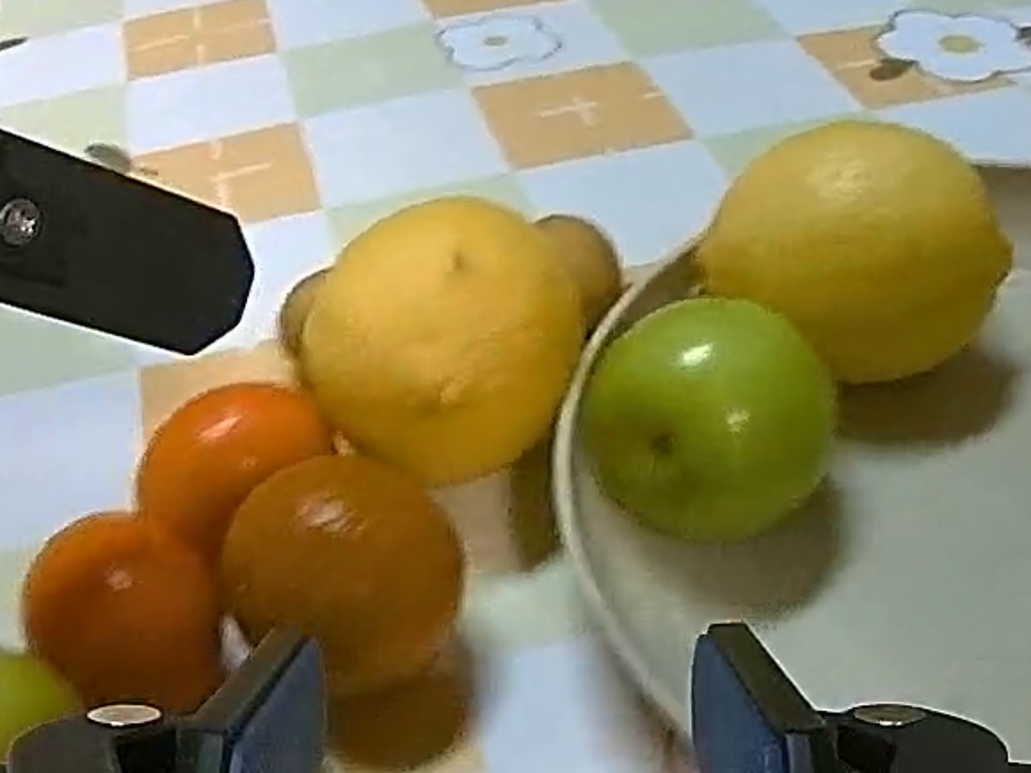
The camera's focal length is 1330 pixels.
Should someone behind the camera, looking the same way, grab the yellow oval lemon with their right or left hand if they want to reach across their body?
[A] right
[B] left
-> B
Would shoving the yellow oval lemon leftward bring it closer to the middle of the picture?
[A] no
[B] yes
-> B
